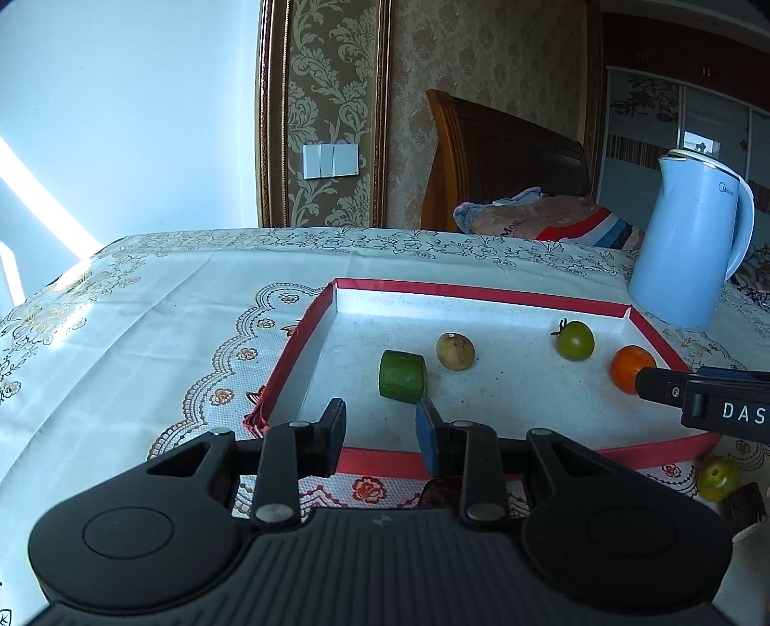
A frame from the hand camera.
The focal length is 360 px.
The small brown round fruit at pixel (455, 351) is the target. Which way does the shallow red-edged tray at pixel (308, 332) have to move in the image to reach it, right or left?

right

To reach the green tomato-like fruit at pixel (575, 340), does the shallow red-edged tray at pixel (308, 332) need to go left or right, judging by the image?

right

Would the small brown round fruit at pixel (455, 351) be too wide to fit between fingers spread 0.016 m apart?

Yes

